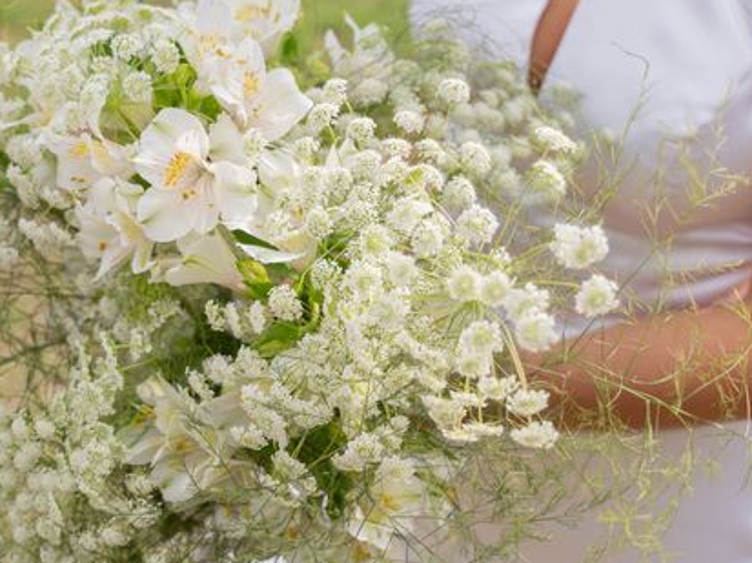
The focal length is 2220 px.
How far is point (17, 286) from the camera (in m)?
1.252
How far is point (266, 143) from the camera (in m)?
1.126
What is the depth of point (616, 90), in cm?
140.9
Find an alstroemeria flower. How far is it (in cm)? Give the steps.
Pixel: (188, 181)
Edge pixels: (152, 122), (217, 223)
Apparent size = √((217 - 152)² + (223 - 122)²) = 120 px
True size ≈ 6.0 cm
Depth = focal length × true size / apparent size = 2220 × 6.0 / 120 = 111.0 cm
